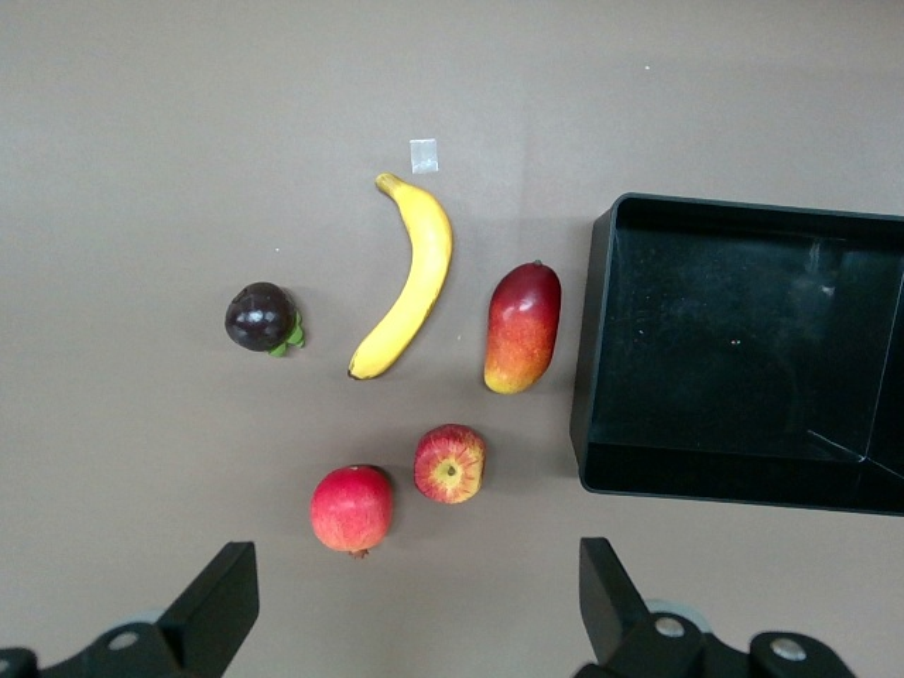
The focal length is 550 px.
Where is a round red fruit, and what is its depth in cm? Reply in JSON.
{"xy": [351, 509], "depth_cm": 48.9}
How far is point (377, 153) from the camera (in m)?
0.501
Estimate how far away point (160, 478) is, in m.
0.555
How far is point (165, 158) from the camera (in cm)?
50.3
